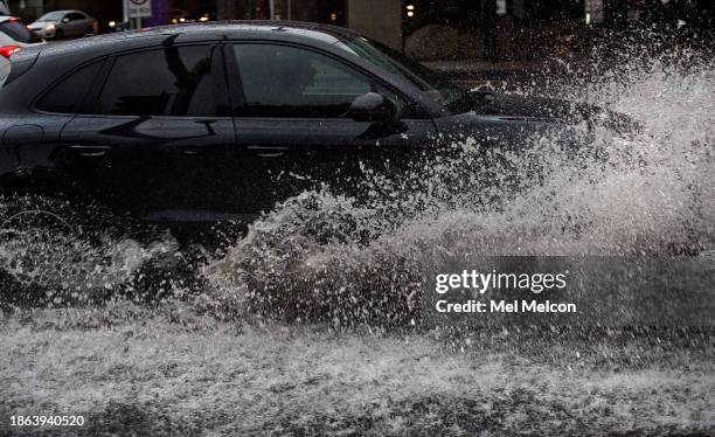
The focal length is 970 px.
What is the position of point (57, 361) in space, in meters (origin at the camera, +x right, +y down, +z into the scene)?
(-1.55, 0.74, 4.99)

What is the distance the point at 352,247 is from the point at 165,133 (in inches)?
51.3

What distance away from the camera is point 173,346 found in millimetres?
5203

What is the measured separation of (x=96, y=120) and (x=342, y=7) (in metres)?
22.6

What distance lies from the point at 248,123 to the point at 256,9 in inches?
872

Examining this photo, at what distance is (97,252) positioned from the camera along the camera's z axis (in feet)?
19.1

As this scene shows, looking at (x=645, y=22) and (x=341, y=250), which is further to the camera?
(x=645, y=22)

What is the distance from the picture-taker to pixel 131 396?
4.49m

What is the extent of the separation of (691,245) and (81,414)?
3.62 metres

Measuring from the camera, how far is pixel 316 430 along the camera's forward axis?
4039 mm

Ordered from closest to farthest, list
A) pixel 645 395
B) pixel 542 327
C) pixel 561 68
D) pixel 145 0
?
pixel 645 395
pixel 542 327
pixel 145 0
pixel 561 68

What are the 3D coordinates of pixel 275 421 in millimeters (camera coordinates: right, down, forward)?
(-353, 870, 4145)

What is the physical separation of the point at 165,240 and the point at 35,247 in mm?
784

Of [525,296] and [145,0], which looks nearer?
[525,296]

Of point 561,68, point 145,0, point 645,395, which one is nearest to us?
point 645,395

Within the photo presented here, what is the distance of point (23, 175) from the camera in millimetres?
5766

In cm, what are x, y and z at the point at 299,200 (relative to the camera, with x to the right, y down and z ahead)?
(-33, -10, 557)

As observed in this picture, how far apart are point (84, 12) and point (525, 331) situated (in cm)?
4874

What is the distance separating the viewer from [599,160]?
17.8 feet

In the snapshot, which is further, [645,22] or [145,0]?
[645,22]

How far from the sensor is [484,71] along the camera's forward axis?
21500 mm

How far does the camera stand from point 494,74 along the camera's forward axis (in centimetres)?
2125

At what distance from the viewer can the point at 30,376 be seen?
4.77 metres
